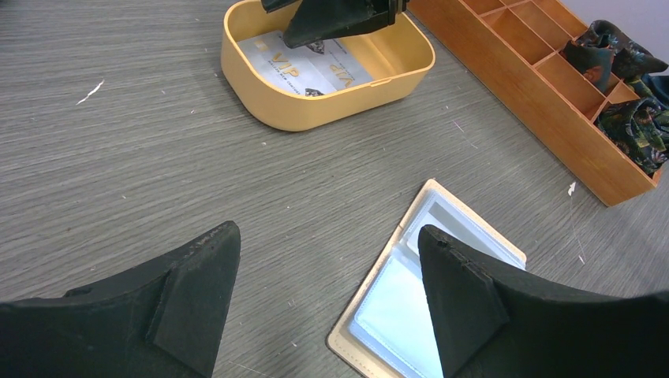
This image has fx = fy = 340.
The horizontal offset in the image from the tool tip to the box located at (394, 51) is 61 millimeters right.
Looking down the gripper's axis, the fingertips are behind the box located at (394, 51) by 237 millimeters.
